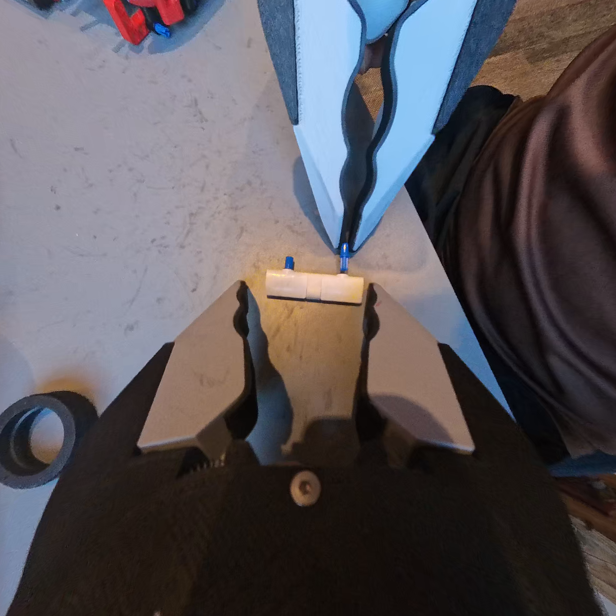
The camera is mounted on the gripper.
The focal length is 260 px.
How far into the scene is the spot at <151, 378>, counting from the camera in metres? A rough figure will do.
0.08
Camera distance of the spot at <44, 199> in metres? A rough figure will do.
0.16
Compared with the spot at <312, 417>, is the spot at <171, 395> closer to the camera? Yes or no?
yes
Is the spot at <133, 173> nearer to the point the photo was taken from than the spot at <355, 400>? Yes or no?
no
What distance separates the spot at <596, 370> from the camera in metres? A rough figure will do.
0.17
